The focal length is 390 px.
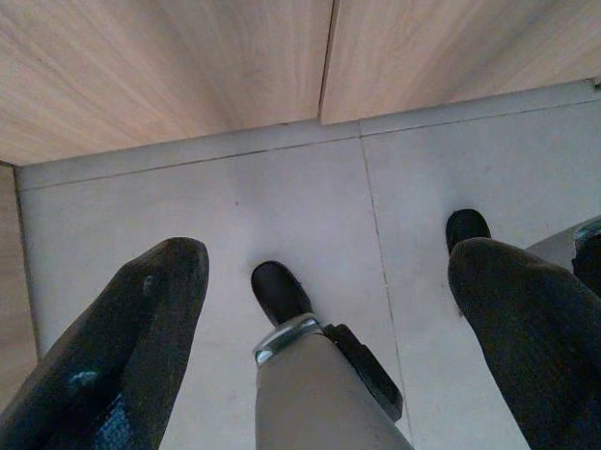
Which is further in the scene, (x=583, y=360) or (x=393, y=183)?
(x=393, y=183)

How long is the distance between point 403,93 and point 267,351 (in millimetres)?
402

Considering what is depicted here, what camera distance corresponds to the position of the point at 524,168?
659mm

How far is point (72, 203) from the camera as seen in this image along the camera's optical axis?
0.65 metres

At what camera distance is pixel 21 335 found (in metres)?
0.59

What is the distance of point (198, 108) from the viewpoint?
1.641 ft

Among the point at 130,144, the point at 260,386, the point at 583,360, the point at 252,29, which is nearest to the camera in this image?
the point at 583,360

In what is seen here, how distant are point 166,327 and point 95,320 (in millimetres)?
12

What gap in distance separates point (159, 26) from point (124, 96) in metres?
0.14

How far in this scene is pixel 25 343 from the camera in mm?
597

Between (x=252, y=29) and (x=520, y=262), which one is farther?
(x=252, y=29)

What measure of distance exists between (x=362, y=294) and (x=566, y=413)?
1.957 ft

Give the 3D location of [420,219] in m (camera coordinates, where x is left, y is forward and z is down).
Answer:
(-0.200, 0.655, -0.010)

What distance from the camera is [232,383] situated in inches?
25.30

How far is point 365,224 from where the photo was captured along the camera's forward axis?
0.65 meters

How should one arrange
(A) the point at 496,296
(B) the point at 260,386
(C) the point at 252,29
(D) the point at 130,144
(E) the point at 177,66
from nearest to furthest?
(A) the point at 496,296 < (B) the point at 260,386 < (C) the point at 252,29 < (E) the point at 177,66 < (D) the point at 130,144

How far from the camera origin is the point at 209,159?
65.1cm

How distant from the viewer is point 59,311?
64.1 centimetres

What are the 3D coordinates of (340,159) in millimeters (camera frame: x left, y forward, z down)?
(-66, 657, -110)

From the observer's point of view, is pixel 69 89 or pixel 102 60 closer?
pixel 102 60

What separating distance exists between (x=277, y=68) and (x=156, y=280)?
39.2 cm

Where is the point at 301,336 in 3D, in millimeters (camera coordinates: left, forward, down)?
(-1, 310, 88)

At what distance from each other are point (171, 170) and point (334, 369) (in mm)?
499
